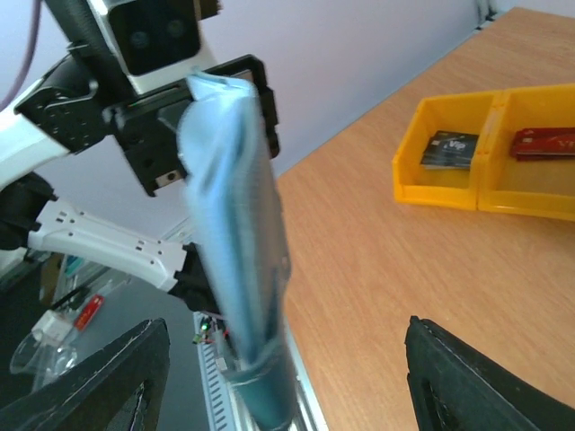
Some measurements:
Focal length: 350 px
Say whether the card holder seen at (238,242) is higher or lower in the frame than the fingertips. Higher.
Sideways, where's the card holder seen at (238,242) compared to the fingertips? Left: 1.1 centimeters.
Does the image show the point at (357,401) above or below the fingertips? Below.
